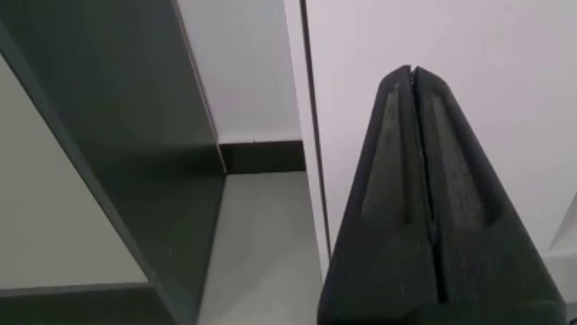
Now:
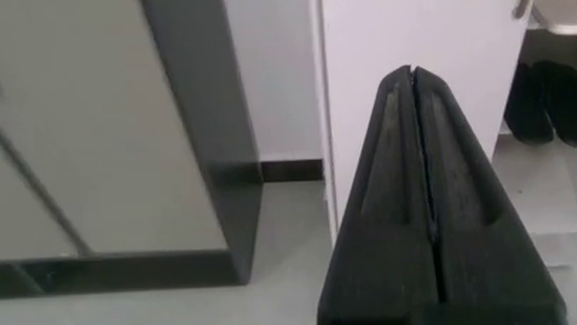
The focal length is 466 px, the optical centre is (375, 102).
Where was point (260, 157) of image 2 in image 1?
[219, 139]
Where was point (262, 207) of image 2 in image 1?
[223, 209]
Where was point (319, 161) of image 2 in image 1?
[301, 145]
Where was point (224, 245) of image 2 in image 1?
[141, 277]
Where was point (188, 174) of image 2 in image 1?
[56, 156]
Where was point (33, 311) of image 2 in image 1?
out of view
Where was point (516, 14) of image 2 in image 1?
out of view
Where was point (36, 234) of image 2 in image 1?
out of view
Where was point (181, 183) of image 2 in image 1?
[46, 172]
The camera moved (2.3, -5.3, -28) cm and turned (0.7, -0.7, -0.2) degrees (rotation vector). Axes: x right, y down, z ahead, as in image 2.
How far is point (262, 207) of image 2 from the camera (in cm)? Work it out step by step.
In image 1: (223, 209)
Lens distortion: small
Corrected for the turn = (223, 209) rotated by (-0.7, 0.7, 0.2) degrees = (228, 214)
Parallax in x = 228 - 262 = -34 px
Pixels from centre = 228 - 375 = -147 px
Depth = (focal length × move right - pixels from centre × move ahead) / parallax = (466 × 2.3 - (-147) × (-28)) / (-34) = (1071.8 - 4116) / (-34) = -3044.2 / (-34) = 89.5 cm
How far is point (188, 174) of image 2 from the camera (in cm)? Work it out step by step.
In image 1: (56, 156)
Lens distortion: small
Corrected for the turn = (56, 156) rotated by (-0.7, 0.7, 0.2) degrees = (64, 160)
Parallax in x = 64 - 188 = -124 px
Pixels from centre = 64 - 375 = -311 px
Depth = (focal length × move right - pixels from centre × move ahead) / parallax = (466 × 2.3 - (-311) × (-28)) / (-124) = (1071.8 - 8708) / (-124) = -7636.2 / (-124) = 61.6 cm
